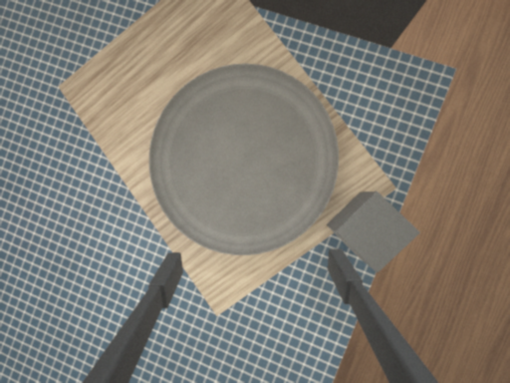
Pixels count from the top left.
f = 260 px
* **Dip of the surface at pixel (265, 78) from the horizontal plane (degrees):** 29
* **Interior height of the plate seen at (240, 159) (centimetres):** 1.5
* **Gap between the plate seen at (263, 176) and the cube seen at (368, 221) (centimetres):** 1.6
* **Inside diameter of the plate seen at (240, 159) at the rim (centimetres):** 22.7
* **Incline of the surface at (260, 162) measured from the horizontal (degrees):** 0
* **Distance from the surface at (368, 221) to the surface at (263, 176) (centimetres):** 13.0
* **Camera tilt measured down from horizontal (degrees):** 84
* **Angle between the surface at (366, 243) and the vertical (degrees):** 90
